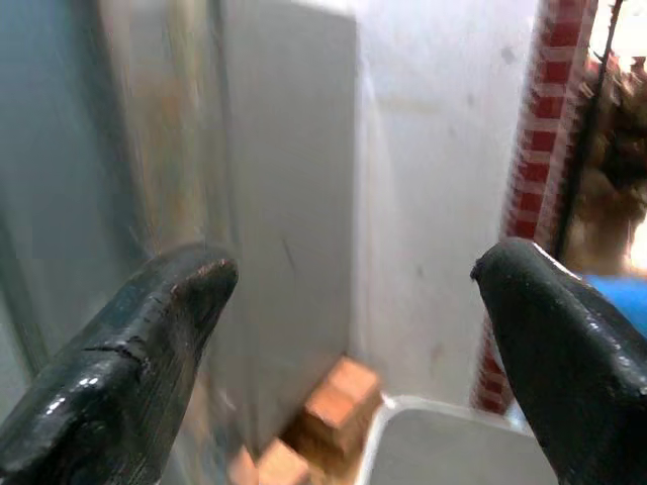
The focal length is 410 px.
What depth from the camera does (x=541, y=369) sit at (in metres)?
0.076

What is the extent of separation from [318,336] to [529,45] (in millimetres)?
631

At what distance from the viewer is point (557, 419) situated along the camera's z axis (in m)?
0.071

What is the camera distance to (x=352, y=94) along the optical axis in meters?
0.791

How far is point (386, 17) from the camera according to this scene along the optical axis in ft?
2.483

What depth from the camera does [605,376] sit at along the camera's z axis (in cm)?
6.1

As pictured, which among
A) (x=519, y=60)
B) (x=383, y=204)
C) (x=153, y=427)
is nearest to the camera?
(x=153, y=427)

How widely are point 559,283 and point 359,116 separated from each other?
79.4 cm

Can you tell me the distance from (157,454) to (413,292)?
84.2cm

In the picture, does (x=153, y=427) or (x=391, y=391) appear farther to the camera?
(x=391, y=391)

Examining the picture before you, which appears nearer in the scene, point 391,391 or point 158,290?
point 158,290

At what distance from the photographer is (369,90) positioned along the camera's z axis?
0.818 metres

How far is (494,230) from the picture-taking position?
736 millimetres

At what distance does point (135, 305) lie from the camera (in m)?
0.067

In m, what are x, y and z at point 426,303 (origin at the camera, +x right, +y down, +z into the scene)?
(0.221, 0.138, 0.863)

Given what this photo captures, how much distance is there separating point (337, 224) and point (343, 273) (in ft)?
0.366

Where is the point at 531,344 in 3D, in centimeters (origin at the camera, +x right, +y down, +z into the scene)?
(4.1, 2.1, 7.9)

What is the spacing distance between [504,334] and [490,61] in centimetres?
69.7

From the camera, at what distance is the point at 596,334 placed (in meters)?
0.064

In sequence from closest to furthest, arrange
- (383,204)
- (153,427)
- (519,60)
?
(153,427) → (519,60) → (383,204)

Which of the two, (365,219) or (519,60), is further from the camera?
(365,219)

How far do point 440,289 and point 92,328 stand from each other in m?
0.827

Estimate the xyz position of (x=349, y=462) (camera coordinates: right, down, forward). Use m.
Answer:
(0.058, 0.474, 0.859)
